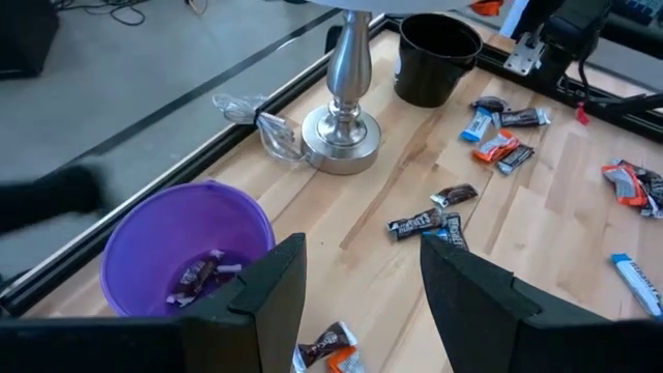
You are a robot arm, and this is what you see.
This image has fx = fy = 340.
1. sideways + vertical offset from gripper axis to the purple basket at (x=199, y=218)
You'd move 6.4 inches to the left and 4.0 inches down.
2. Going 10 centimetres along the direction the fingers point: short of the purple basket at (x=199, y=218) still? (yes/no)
yes
